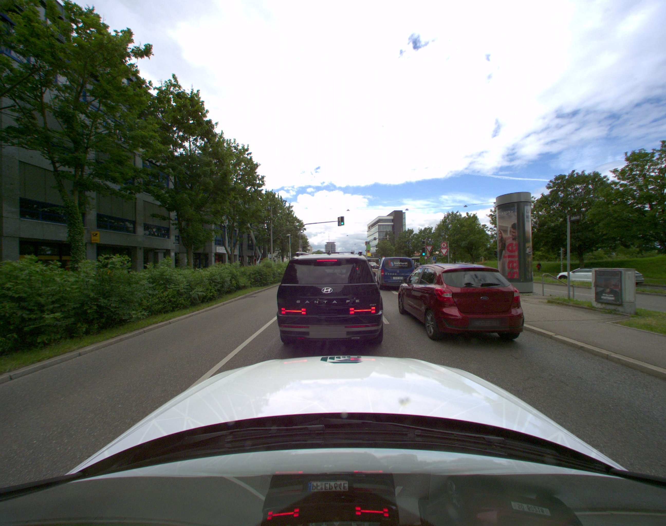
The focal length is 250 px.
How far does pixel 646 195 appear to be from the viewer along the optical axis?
64.1 feet

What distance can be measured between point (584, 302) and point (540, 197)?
117ft

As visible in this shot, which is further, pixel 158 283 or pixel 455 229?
pixel 455 229

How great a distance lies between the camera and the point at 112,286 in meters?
6.23

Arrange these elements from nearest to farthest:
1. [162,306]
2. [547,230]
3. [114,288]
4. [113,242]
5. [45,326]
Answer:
[45,326] → [114,288] → [162,306] → [113,242] → [547,230]

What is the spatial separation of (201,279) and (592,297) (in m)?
13.0

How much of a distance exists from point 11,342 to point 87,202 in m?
9.72

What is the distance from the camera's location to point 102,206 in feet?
53.8

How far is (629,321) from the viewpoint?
222 inches

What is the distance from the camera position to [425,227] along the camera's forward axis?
2289 inches

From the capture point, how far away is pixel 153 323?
6729 millimetres

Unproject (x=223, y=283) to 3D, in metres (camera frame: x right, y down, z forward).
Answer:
(-5.31, 1.00, 11.59)

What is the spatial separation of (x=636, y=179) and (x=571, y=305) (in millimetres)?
26028

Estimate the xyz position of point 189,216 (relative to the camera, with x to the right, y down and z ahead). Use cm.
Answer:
(-1028, -311, 1726)

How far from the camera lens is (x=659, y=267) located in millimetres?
26686

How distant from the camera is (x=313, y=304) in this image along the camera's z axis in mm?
3897

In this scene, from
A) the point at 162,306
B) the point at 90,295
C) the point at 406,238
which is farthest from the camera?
the point at 406,238

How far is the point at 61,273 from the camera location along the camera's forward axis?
512cm

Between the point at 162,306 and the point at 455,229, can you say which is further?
the point at 455,229

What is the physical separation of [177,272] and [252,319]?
3.90 m

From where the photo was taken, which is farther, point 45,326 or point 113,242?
point 113,242

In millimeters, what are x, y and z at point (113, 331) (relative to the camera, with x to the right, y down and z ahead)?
(-5333, 1638, 5918)

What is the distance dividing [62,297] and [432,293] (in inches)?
289
